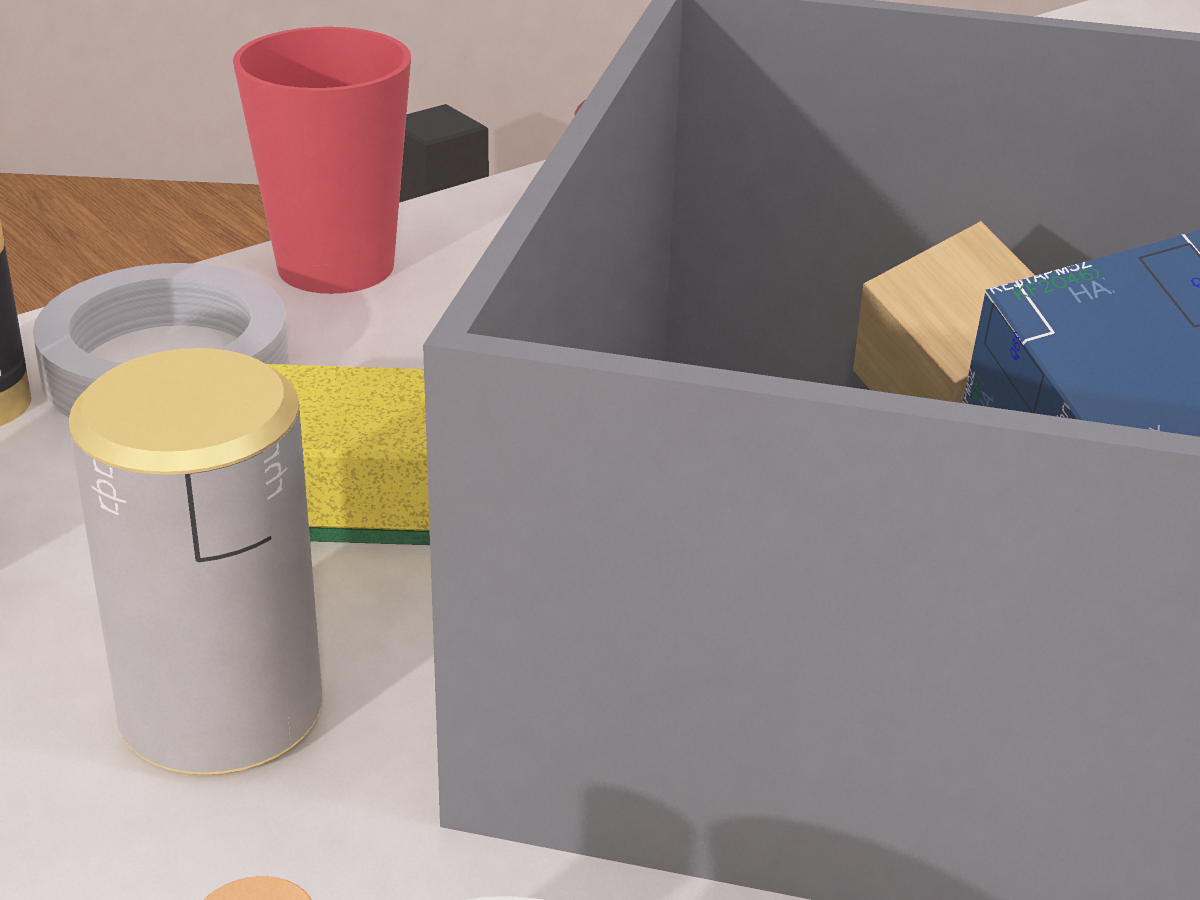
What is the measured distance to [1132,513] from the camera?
43.4 cm

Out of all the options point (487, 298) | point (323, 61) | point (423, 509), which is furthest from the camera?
point (323, 61)

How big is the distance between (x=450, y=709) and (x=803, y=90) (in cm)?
30.8

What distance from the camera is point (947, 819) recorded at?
0.50 m

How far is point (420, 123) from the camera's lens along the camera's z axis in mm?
2537

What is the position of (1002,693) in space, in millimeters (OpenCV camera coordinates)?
(106, 64, 472)

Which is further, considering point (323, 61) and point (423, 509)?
point (323, 61)

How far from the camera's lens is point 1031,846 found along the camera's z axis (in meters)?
0.50

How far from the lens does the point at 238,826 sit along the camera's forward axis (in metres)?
0.55

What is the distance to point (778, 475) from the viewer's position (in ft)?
1.48

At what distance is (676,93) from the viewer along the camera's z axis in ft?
2.34

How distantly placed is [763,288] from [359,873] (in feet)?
1.07

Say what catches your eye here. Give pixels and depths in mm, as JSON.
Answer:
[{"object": "can", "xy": [201, 556], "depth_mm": 516}]

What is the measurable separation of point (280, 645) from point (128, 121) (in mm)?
2707

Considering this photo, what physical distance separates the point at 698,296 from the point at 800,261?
1.87 inches

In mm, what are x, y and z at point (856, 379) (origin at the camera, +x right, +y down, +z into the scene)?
(110, -30, 766)

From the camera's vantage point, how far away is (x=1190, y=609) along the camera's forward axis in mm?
444

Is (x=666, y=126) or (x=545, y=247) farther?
(x=666, y=126)
